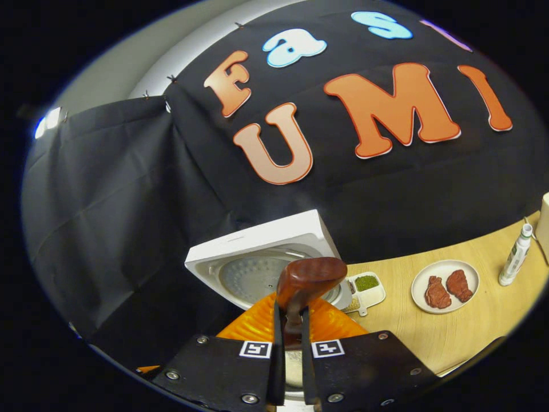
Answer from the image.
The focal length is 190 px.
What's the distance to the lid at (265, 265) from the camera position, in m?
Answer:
~0.225 meters.
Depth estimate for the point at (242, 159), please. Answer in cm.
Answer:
~75.0 centimeters.
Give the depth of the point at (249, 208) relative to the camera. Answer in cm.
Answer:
~88.1 centimeters.
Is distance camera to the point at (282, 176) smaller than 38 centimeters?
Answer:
Nope.
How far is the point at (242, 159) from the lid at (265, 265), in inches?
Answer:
~24.5 inches.
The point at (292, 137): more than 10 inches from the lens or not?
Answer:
Yep.
